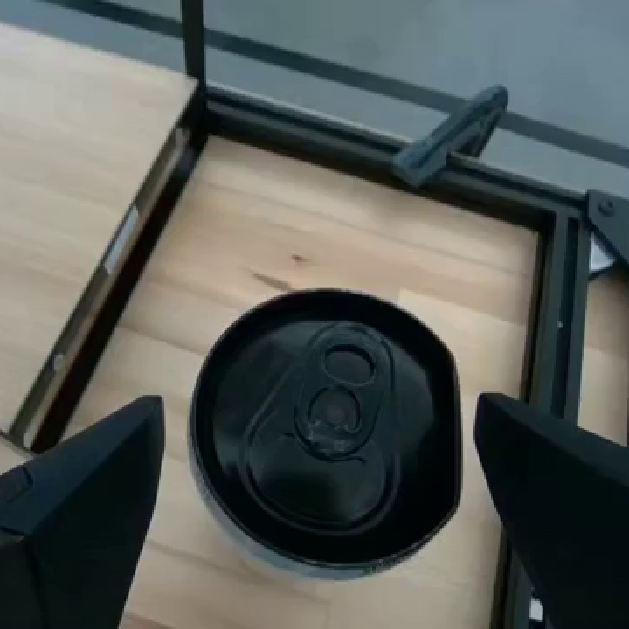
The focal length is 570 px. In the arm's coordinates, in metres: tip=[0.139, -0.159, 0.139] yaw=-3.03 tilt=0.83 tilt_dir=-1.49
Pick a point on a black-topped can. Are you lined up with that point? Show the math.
Black-topped can: at (327, 428)
Going straight down, the gripper lands at: (327, 413)
Gap right in the image ≈ 0.000 m
Gap up in the image ≈ -0.003 m
Image right, in the arm's axes = (cos(yaw), sin(yaw)) = (cos(-3.03), sin(-3.03)) = (-0.994, -0.111)
Image up, in the arm's axes = (-sin(yaw), cos(yaw)) = (0.111, -0.994)
Move = gap right × image right + gap up × image up = 0.000 × (-0.994, -0.111) + (-0.003) × (0.111, -0.994) = (0.000, 0.003) m
New position = tip + move = (0.139, -0.159) + (0.000, 0.003) = (0.139, -0.156) m
Distance to move = √(0.000² + 0.003²) = 0.003 m
Lined up (within 0.02 m)? 0.003 < 0.02, so yes
